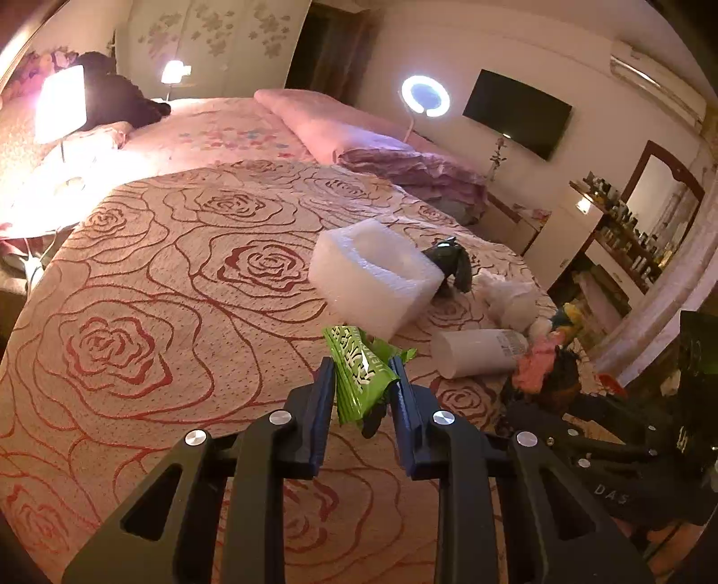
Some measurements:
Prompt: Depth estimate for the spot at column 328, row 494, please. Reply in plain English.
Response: 11.1 centimetres from the camera.

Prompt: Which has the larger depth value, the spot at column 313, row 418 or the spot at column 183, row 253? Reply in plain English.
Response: The spot at column 183, row 253 is further.

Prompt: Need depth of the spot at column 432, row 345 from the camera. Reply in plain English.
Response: Depth: 19.8 centimetres.

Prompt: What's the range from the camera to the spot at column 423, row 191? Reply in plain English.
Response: Maybe 94.3 centimetres.

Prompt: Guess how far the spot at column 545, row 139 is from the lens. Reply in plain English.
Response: I'd estimate 147.3 centimetres.

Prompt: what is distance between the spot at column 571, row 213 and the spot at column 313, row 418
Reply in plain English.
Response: Somewhere around 180.0 centimetres.

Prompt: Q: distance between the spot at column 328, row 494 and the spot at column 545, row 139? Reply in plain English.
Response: Just about 235.9 centimetres.

